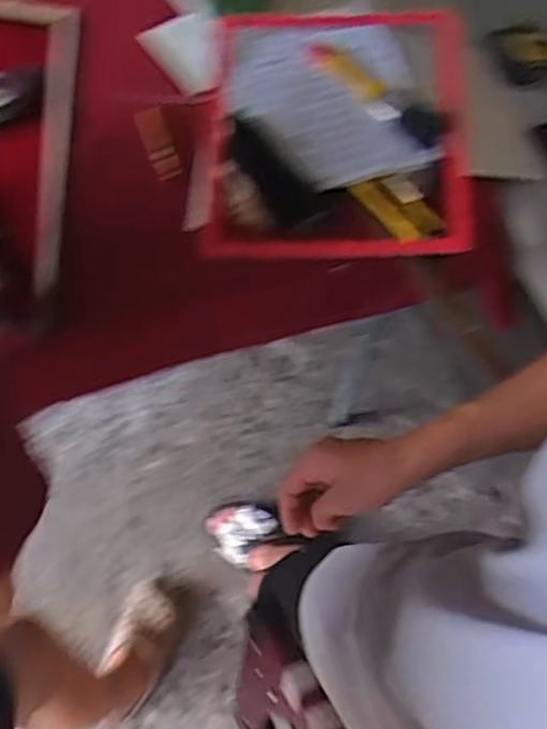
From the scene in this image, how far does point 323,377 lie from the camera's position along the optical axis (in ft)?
5.368

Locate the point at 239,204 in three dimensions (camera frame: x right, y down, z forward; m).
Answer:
(-0.039, -0.174, 0.838)

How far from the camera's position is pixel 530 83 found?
993 millimetres

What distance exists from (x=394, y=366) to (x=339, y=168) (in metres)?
0.778

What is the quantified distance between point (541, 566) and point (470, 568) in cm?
12.7

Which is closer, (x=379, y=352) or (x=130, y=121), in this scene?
(x=130, y=121)

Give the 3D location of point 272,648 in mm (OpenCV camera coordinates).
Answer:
(0, 195, 483)

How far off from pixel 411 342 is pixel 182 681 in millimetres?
825

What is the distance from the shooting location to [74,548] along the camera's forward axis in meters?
1.370

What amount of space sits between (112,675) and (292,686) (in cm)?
85.8

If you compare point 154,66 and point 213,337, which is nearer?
point 213,337

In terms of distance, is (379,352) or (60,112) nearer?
(60,112)

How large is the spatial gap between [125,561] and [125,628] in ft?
0.495

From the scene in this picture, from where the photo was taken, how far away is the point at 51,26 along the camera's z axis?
2.153 feet

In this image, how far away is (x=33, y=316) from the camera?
0.733 meters

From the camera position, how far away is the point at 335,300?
0.870 m

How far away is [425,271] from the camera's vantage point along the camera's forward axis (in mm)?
856

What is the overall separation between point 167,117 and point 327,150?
0.189 m

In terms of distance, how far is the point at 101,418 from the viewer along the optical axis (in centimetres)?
153.5

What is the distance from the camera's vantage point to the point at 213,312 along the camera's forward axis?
2.709 feet

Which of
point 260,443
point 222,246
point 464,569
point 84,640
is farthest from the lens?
point 260,443

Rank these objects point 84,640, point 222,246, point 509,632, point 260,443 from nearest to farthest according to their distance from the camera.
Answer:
point 509,632
point 222,246
point 84,640
point 260,443

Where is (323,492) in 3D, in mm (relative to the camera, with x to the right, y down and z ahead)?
(42, 108, 610)
